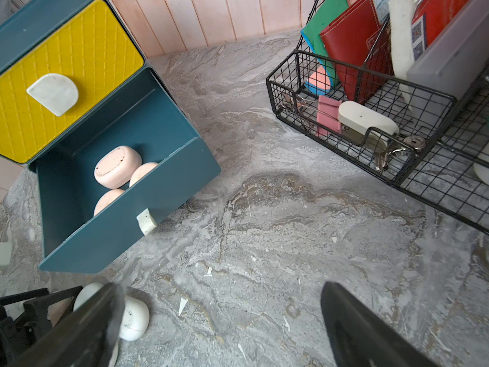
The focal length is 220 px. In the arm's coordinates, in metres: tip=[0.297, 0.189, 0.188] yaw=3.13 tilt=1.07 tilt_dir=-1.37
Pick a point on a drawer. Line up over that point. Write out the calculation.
Drawer: at (88, 50)
Spot straight below the gripper: (283, 308)
Error right in the image ~ -0.137 m
Error up in the image ~ 0.204 m
Image right, in the arm's axes = (cos(yaw), sin(yaw)) = (cos(3.13), sin(3.13)) = (-1.000, 0.012)
Image up, in the arm's axes = (-sin(yaw), cos(yaw)) = (-0.012, -1.000)
Move = error right * image right + error up * image up = -0.137 * (-1.000, 0.012) + 0.204 * (-0.012, -1.000) = (0.135, -0.206) m
Goal = tip + move = (0.297, 0.189) + (0.135, -0.206) = (0.432, -0.017) m
Distance to move = sqrt(0.135**2 + (-0.206)**2) = 0.246 m
Already lined up (within 0.02 m)? 0.246 >= 0.02, so no
